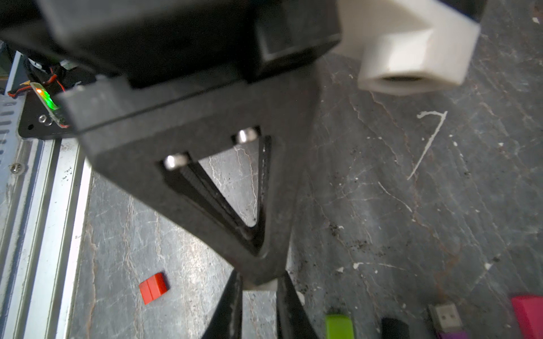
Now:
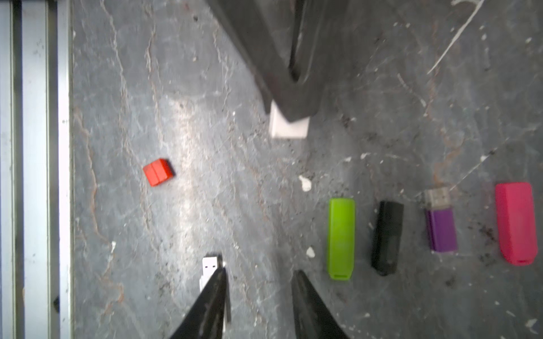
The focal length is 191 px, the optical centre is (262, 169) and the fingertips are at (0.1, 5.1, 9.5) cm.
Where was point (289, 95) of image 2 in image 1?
[252, 267]
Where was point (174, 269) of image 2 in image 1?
out of view
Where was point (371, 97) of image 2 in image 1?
[355, 205]
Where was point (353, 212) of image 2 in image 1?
[351, 333]
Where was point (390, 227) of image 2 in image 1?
out of view
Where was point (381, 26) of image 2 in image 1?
[356, 140]
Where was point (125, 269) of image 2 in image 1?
out of view
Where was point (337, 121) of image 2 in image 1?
[325, 230]
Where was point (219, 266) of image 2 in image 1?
out of view
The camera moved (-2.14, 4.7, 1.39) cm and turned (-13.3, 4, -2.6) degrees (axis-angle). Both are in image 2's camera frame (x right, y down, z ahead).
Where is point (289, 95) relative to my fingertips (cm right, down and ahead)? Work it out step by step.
In image 1: (252, 267)
Lens distortion: small, but non-square pixels can throw off triangulation
Estimated depth ≈ 8.1 cm
Right of the camera = (x - centre x) · depth / focal length = (289 - 262) · 8.1 / 191 = 1.1 cm
Down from the camera = (y - centre y) · depth / focal length = (95 - 169) · 8.1 / 191 = -3.1 cm
From the fingertips = (right, down, depth) - fingertips = (1.1, -3.1, 8.1) - (0.1, 5.1, 9.5) = (1.0, -8.2, -1.4) cm
Between the fingers? no
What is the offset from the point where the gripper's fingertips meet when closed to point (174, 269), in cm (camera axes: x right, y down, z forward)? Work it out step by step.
In image 1: out of view, so can't triangulate
Estimated depth ≈ 15.7 cm
Right of the camera ≈ -7.2 cm
Down from the camera ≈ 7.7 cm
From the fingertips = (right, down, depth) - fingertips = (-7.2, 7.7, 15.7) - (0.1, 5.1, 9.5) = (-7.3, 2.6, 6.2) cm
Between the fingers? no
